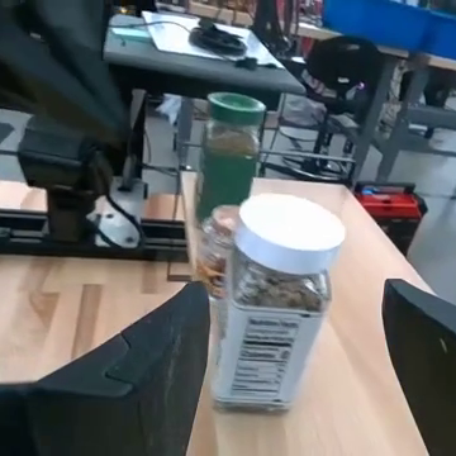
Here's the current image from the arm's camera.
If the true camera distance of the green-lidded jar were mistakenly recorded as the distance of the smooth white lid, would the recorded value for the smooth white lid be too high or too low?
Too high.

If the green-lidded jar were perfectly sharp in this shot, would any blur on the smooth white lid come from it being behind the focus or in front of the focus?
In front of the focus.

